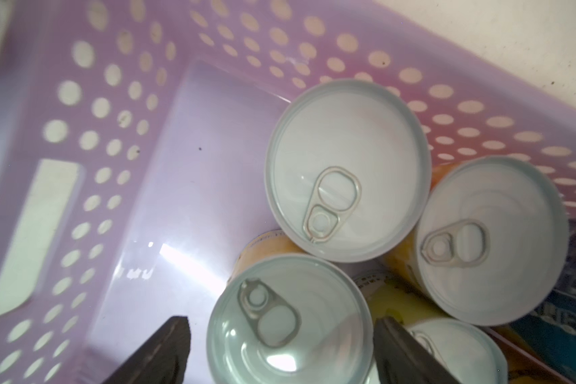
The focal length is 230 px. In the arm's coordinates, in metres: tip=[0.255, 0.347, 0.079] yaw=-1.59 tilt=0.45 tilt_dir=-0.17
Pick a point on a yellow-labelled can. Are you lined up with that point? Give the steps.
Yellow-labelled can: at (289, 328)
Going straight down, the gripper lands at: (286, 322)
Error right in the image ≈ 0.001 m
Error up in the image ≈ -0.003 m
Image right, in the arm's axes = (cos(yaw), sin(yaw)) = (cos(-1.59), sin(-1.59)) = (-0.019, -1.000)
Image up, in the arm's axes = (-sin(yaw), cos(yaw)) = (1.000, -0.019)
Move = error right · image right + error up · image up = 0.001 · (-0.019, -1.000) + (-0.003) · (1.000, -0.019) = (-0.003, -0.001) m
New position = tip + move = (0.255, 0.347) + (-0.003, -0.001) = (0.252, 0.346) m
Length of the move = √((-0.003)² + (-0.001)²) = 0.003 m
Lined up (within 0.02 m)? 0.003 < 0.02, so yes
